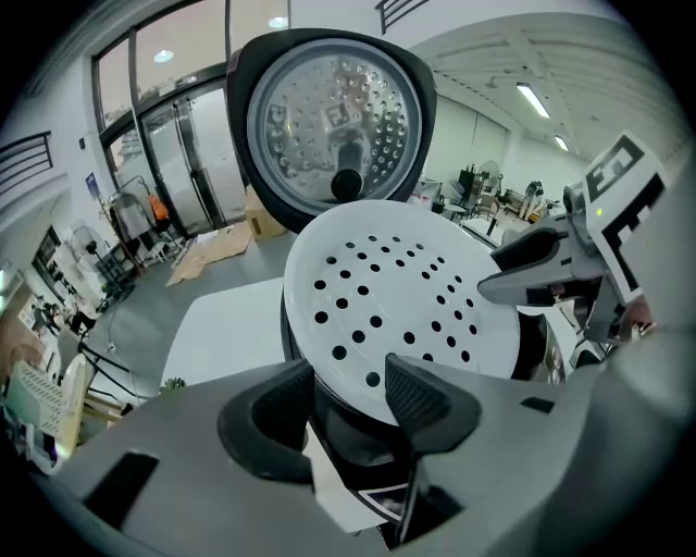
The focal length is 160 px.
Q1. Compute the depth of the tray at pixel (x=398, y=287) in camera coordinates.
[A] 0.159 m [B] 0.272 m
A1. [A] 0.159 m

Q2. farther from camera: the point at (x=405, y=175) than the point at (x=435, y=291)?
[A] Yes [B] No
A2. [A] Yes

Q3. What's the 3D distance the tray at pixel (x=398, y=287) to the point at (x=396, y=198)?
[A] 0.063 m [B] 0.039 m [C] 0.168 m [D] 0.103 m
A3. [C] 0.168 m

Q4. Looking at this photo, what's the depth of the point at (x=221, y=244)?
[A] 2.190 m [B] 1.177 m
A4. [A] 2.190 m

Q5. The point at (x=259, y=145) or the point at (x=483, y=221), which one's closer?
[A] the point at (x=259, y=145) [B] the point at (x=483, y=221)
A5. [A] the point at (x=259, y=145)

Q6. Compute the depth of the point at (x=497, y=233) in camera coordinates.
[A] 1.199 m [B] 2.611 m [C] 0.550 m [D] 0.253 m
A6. [A] 1.199 m

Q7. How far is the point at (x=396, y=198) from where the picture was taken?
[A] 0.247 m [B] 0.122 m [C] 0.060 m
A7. [A] 0.247 m

